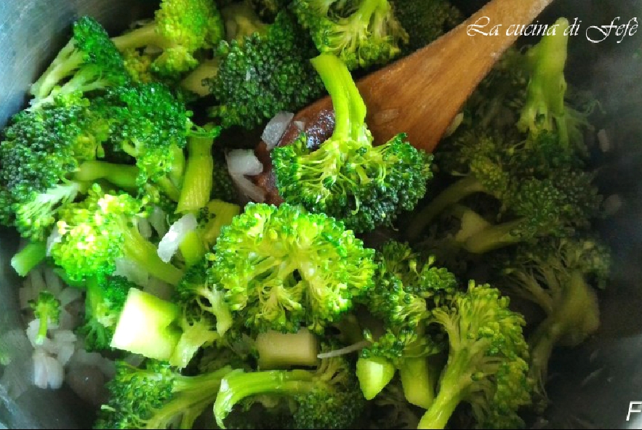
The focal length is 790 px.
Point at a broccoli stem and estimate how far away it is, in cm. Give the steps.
Position in the image: (563, 326)
Opposite edges: (536, 391), (588, 285)
Size in pixels = √((588 - 536)² + (391 - 285)²) = 118 px
Physical size ≈ 3.8 cm
Distance = focal length · physical size / size in pixels = 790 · 3.8 / 118 = 25.4 cm
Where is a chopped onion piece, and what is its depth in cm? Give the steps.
Position in the image: (176, 236)
Opposite edges: (161, 258), (193, 214)
Size in pixels = √((193 - 161)² + (258 - 214)²) = 54 px
Physical size ≈ 1.8 cm
Distance = focal length · physical size / size in pixels = 790 · 1.8 / 54 = 26.3 cm
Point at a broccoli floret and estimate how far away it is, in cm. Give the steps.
Position in the image: (351, 163)
Opposite edges: (312, 59), (393, 219)
Size in pixels = √((393 - 312)² + (219 - 59)²) = 179 px
Physical size ≈ 5.6 cm
Distance = focal length · physical size / size in pixels = 790 · 5.6 / 179 = 24.7 cm
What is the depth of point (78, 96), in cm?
25.5
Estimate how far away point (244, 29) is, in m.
0.279
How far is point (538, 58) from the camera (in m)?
0.268
